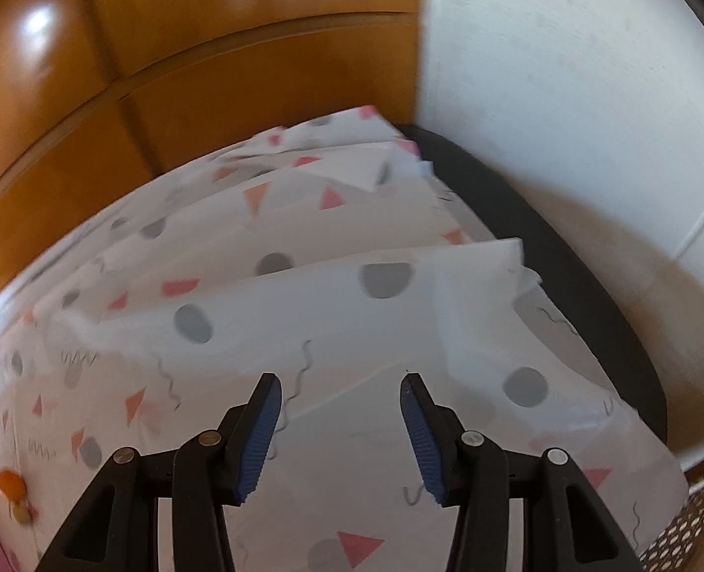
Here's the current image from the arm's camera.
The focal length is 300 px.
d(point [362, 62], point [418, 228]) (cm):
25.7
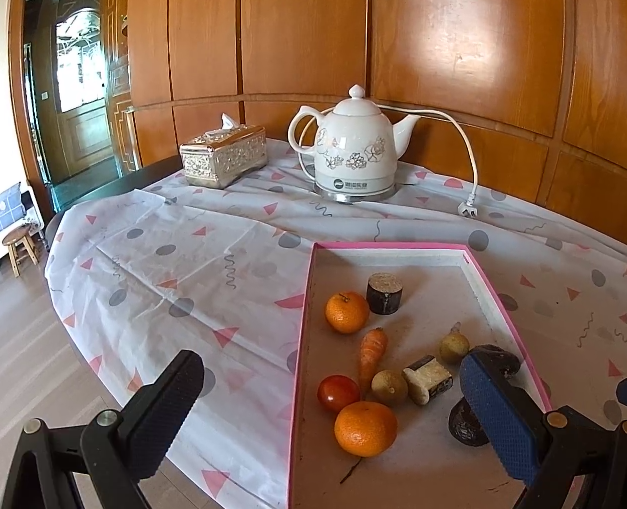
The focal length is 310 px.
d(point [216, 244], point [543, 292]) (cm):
45.4
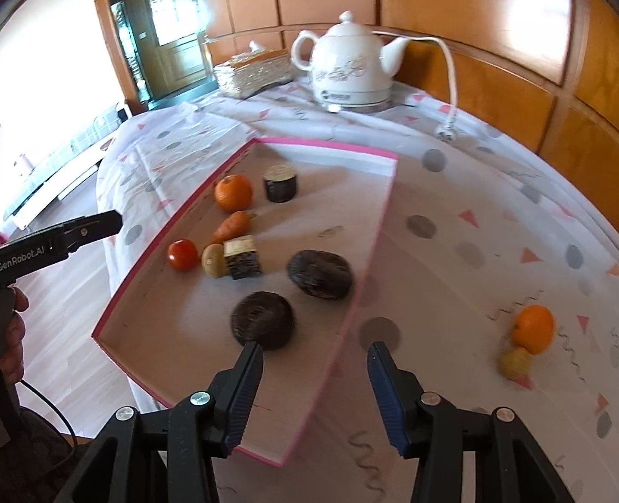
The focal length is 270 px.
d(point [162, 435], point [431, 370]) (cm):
17.2
